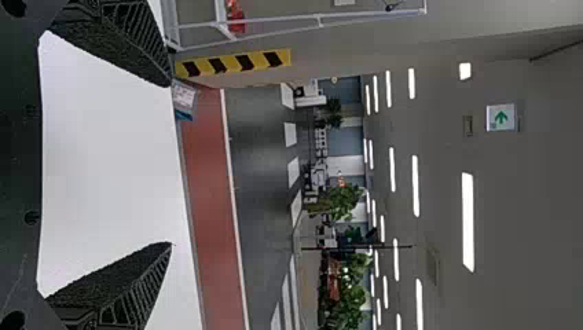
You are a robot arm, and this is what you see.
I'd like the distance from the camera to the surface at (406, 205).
6926 millimetres
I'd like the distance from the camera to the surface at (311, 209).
8575 millimetres
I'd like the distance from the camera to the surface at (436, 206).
4942 millimetres
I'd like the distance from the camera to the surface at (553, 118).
2214 millimetres
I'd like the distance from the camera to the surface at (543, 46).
2012 millimetres
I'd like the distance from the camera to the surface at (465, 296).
3924 millimetres
